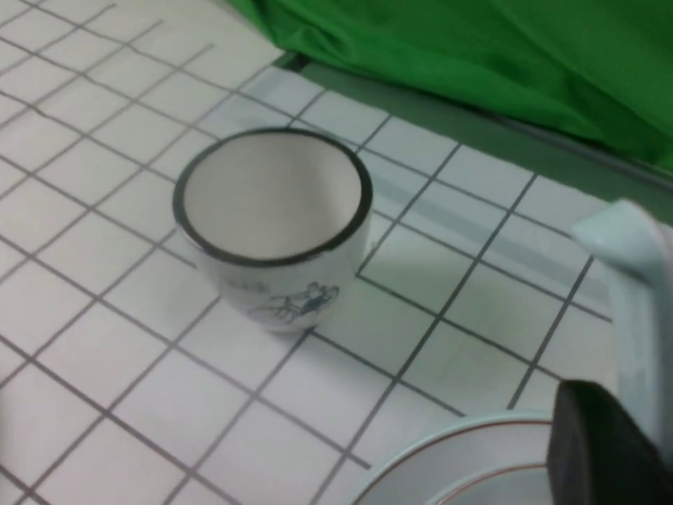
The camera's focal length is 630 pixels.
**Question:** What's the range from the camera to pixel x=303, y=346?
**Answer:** Roughly 28.9 centimeters from the viewpoint.

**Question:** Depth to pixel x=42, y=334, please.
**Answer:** Estimated at 30.3 centimeters.

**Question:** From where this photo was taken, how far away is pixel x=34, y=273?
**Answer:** Somewhere near 32.6 centimeters.

